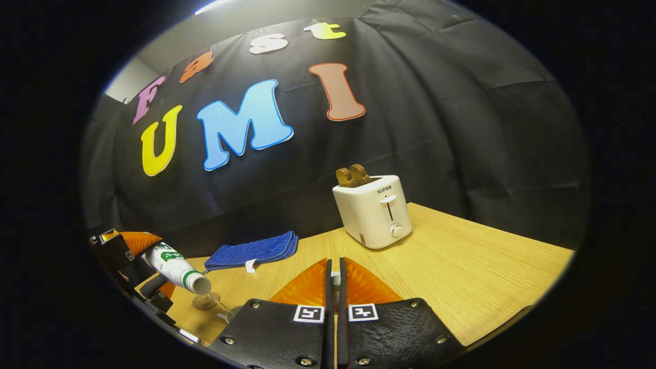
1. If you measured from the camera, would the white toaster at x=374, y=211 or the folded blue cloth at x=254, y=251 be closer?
The white toaster
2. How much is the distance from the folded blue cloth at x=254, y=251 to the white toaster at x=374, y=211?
389 mm
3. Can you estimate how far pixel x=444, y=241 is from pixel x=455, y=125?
424 mm
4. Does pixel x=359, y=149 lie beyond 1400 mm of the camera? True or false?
False
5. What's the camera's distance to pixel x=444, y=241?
250 mm
